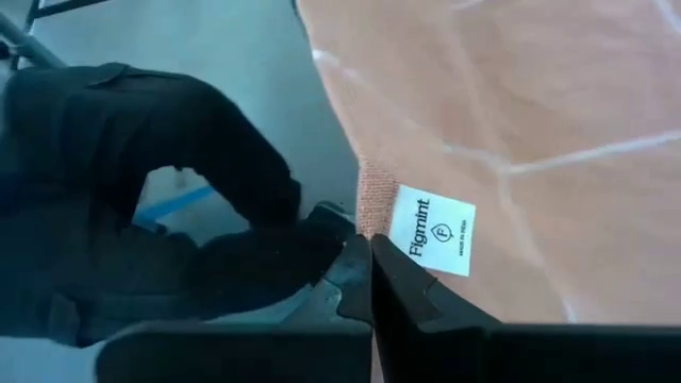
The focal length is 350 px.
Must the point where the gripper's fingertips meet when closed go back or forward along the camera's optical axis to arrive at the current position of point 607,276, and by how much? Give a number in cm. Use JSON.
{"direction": "forward", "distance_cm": 12.7}

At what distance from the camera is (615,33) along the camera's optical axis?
0.275 metres

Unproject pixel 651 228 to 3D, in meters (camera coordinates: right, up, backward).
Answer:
(0.214, -0.025, -0.236)

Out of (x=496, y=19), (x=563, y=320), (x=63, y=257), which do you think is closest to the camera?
(x=563, y=320)

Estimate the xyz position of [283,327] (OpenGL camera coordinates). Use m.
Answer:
(-0.006, -0.014, -0.036)

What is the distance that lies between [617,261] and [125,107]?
1.778 feet

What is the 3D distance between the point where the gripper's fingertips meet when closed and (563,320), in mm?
198

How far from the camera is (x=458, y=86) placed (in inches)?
11.27

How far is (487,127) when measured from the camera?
28.1 centimetres

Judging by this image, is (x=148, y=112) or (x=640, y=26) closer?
(x=640, y=26)

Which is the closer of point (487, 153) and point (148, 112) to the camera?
point (487, 153)

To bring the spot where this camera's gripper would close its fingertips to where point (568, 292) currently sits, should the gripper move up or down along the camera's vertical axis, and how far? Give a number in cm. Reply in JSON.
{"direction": "down", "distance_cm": 5.2}

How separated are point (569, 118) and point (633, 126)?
0.140ft

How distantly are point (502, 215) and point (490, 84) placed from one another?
112mm

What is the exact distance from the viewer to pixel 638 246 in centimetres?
23.5

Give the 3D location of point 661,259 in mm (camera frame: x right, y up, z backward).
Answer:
(214, -45, -230)

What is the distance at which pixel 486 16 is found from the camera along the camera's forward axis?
0.299 metres

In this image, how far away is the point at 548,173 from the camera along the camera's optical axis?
26.4cm

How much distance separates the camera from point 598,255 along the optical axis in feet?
0.791

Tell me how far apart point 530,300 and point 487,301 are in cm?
3.4

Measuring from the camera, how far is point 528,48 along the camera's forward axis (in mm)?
287

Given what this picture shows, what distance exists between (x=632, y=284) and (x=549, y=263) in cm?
5.0

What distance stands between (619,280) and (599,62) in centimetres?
16.9

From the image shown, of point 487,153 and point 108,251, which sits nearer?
point 487,153

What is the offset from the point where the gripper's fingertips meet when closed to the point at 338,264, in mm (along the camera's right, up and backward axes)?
(-11, 2, 30)

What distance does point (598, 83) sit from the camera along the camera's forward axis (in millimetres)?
269

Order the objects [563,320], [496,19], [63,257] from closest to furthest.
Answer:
1. [563,320]
2. [496,19]
3. [63,257]
